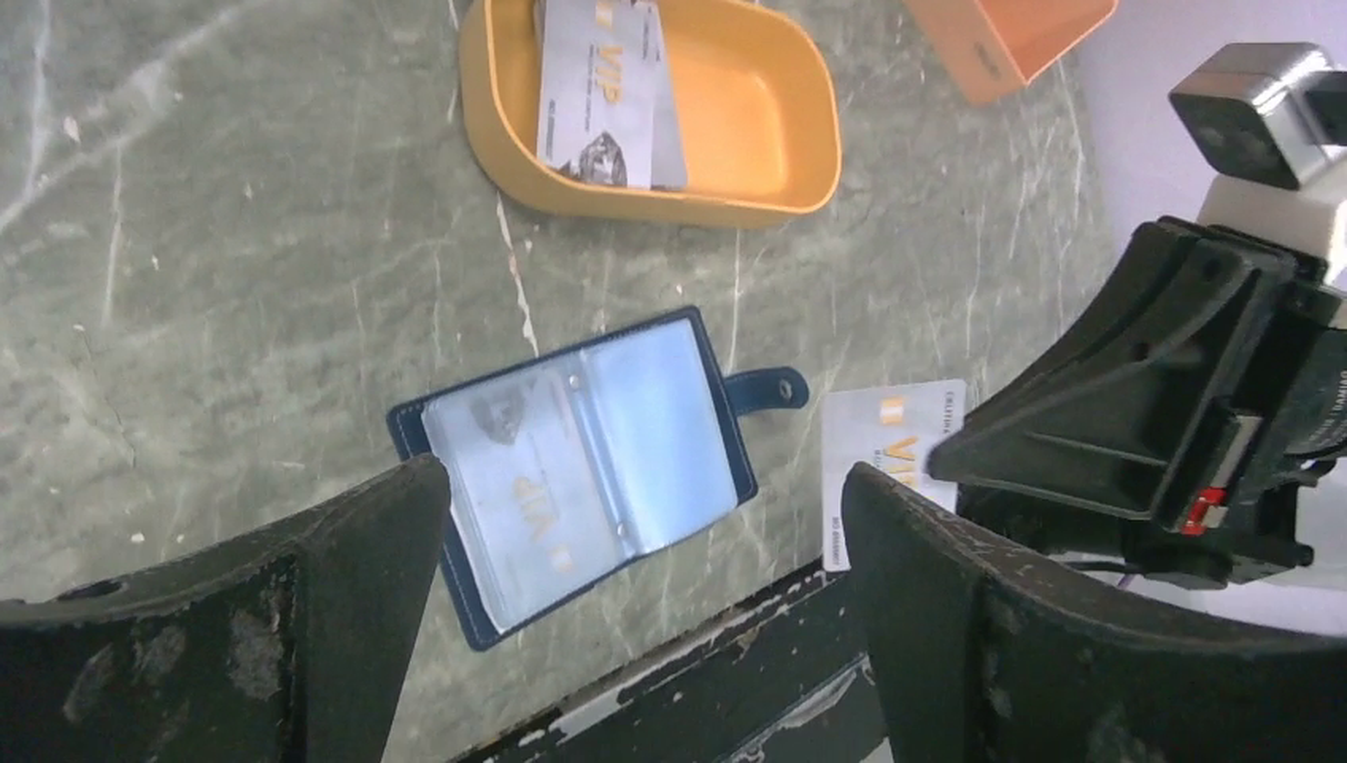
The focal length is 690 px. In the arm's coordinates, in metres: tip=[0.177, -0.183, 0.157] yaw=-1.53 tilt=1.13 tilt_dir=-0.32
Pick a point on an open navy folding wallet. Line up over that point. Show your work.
Open navy folding wallet: pixel (580, 461)
Where the gripper would land: (430, 466)
Gap right in the picture ≈ 0.060 m
Gap up in the picture ≈ 0.003 m
Picture right, in the arm's axes = (cos(yaw), sin(yaw)) = (cos(-1.53), sin(-1.53)) = (0.041, -0.999)
Picture up, in the arm's axes = (-sin(yaw), cos(yaw)) = (0.999, 0.041)
Move = gap right × picture right + gap up × picture up = 0.060 × (0.041, -0.999) + 0.003 × (0.999, 0.041) = (0.005, -0.060) m
Target = tip + move = (0.177, -0.183) + (0.005, -0.060) = (0.182, -0.243) m
Distance to move = √(0.005² + (-0.060)²) = 0.060 m
Lined up before the move (within 0.02 m)? 0.060 ≥ 0.02, so no
